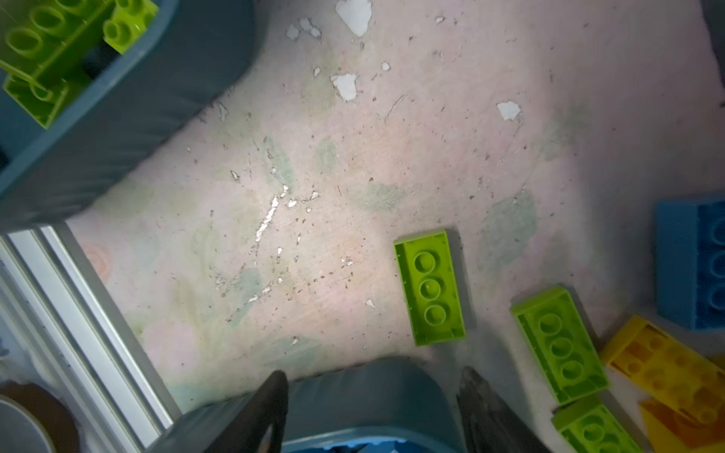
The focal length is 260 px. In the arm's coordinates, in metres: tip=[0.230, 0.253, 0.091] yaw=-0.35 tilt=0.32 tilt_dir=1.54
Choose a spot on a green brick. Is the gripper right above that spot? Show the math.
Green brick: at (585, 422)
Spot straight below the gripper: (377, 297)
Gap right in the image: about 0.133 m
Gap up in the image: about -0.069 m
Image right, in the arm's axes = (cos(yaw), sin(yaw)) = (cos(-0.35), sin(-0.35)) = (0.939, -0.343)
Image up, in the arm's axes = (-sin(yaw), cos(yaw)) = (0.343, 0.939)
Move = gap right * image right + gap up * image up = 0.133 * (0.939, -0.343) + (-0.069) * (0.343, 0.939) = (0.101, -0.110) m
Goal = tip + move = (0.230, 0.253) + (0.101, -0.110) = (0.331, 0.143) m
Distance to move = sqrt(0.101^2 + (-0.110)^2) = 0.149 m
Lined up (within 0.02 m)? 0.149 >= 0.02, so no
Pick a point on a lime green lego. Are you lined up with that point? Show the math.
Lime green lego: at (547, 318)
Spot straight below the gripper: (377, 297)
Gap right in the image: about 0.101 m
Gap up in the image: about -0.003 m
Image right, in the arm's axes = (cos(yaw), sin(yaw)) = (cos(-0.35), sin(-0.35)) = (0.939, -0.343)
Image up, in the arm's axes = (-sin(yaw), cos(yaw)) = (0.343, 0.939)
Move = gap right * image right + gap up * image up = 0.101 * (0.939, -0.343) + (-0.003) * (0.343, 0.939) = (0.094, -0.037) m
Goal = tip + move = (0.230, 0.253) + (0.094, -0.037) = (0.324, 0.216) m
Distance to move = sqrt(0.094^2 + (-0.037)^2) = 0.101 m
Lined up (within 0.02 m)? 0.101 >= 0.02, so no
